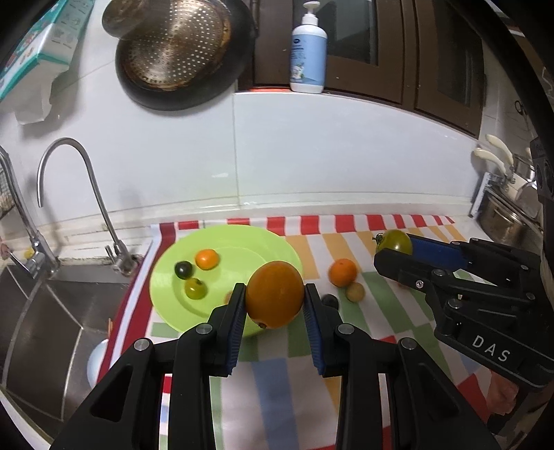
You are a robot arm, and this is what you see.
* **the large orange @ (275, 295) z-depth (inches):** 3.9
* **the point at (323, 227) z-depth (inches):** 15.8
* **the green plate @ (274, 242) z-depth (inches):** 13.4
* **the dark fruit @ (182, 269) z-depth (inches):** 11.0
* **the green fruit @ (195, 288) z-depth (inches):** 9.9
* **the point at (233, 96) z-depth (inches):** 10.8
